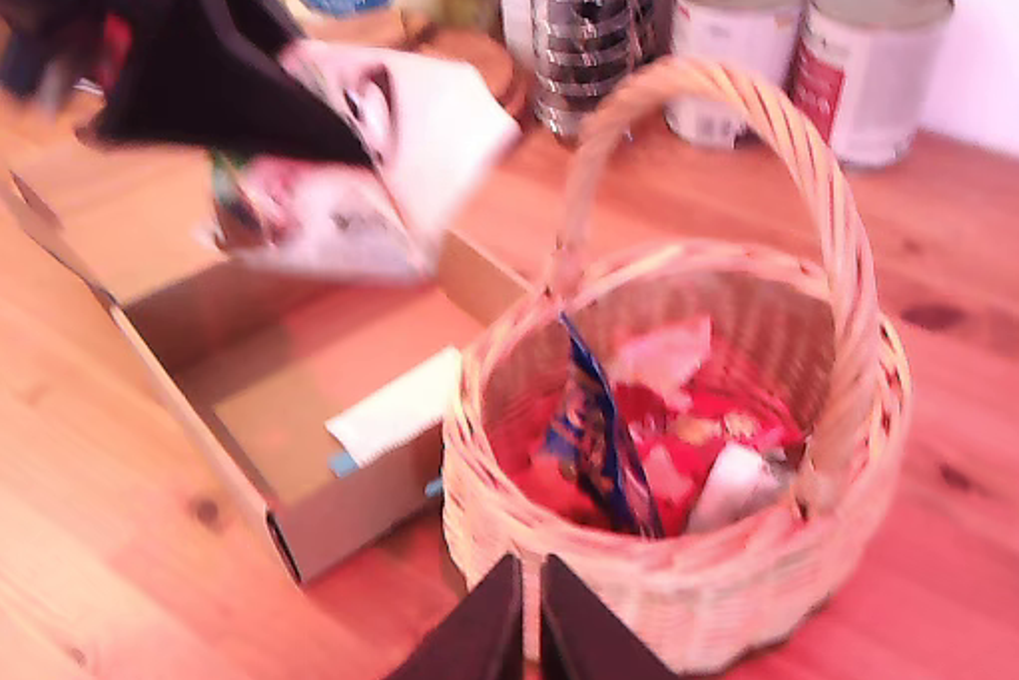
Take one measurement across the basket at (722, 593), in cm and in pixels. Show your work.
Actual size: about 18.4 cm
Edges: (520, 302), (890, 496)
Size in the image = sqrt((890 - 520)^2 + (496 - 302)^2) = 418 px
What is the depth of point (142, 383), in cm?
57.8
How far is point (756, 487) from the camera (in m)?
0.36
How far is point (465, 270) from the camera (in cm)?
57.6
